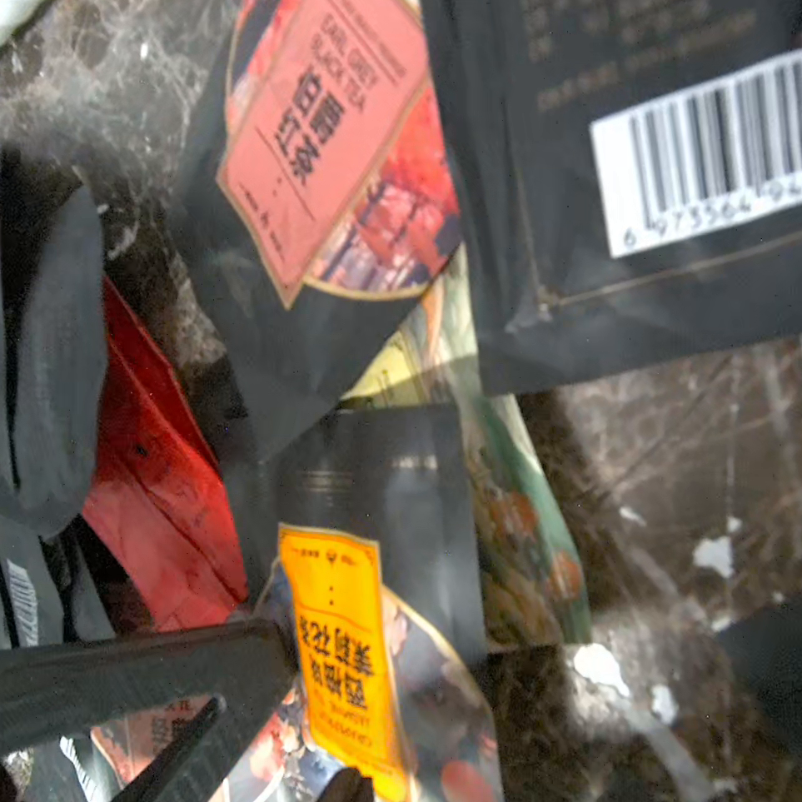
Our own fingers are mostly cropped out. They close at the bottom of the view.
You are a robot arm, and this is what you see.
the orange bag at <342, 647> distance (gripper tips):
3.7cm
